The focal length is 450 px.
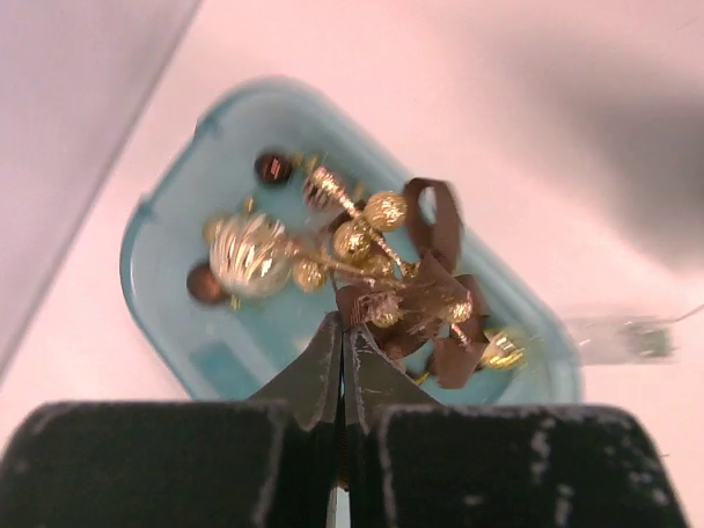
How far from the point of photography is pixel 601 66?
1.156 ft

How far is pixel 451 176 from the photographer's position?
39.1 cm

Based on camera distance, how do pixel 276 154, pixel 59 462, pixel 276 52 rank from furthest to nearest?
pixel 276 52, pixel 276 154, pixel 59 462

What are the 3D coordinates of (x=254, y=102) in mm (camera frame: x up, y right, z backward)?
(131, -79, -365)

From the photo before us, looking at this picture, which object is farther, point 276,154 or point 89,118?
point 89,118

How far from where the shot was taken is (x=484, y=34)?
14.96 inches

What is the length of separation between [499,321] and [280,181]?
0.229 m

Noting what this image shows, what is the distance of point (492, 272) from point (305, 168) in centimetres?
19.5

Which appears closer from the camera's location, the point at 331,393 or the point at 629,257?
the point at 331,393

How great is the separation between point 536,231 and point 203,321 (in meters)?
0.312

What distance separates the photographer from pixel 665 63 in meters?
0.339

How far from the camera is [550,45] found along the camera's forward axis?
36.4 centimetres

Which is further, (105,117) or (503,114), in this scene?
(105,117)

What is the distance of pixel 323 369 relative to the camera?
0.311 ft

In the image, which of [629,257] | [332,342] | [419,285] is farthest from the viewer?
[629,257]

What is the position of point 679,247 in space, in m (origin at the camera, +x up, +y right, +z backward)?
(0.013, 0.245, -0.337)

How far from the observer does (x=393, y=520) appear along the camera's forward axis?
3.1 centimetres

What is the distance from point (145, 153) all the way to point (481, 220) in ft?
1.201

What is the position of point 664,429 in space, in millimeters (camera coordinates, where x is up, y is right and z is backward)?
(-126, 238, -342)

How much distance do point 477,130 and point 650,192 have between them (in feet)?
0.460

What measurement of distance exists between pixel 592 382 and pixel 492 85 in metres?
0.256

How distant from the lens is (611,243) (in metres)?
0.352

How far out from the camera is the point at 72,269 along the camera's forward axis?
539mm
